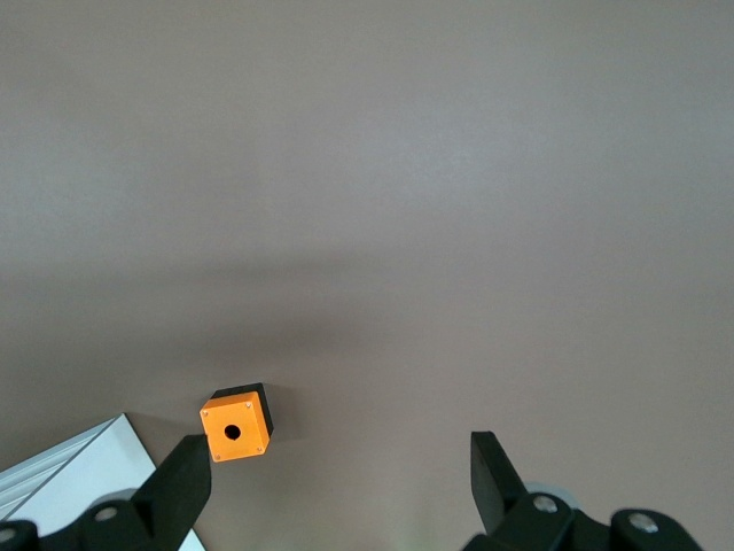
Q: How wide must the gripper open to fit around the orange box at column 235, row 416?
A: around 0.089 m
